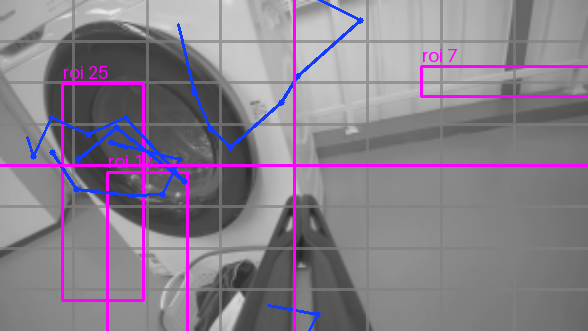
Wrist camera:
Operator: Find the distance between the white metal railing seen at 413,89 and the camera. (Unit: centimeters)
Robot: 116.1 cm or so.
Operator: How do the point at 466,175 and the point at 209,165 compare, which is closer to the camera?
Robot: The point at 209,165 sits closer.
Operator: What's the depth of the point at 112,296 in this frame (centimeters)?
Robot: It's about 74.5 cm away.
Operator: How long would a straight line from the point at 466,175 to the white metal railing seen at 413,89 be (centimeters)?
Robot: Approximately 54.8 cm.
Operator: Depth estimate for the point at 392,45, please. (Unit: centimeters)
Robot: I'd estimate 112.4 cm.
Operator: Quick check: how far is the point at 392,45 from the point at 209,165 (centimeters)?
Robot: They're about 110.2 cm apart.
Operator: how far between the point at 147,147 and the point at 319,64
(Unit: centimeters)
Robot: 93.3 cm
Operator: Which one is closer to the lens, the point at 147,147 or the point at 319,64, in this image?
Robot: Going with the point at 147,147.
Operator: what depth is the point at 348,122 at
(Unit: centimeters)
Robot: About 121.1 cm.
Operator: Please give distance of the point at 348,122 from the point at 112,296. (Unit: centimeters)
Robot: Estimated: 123.8 cm.
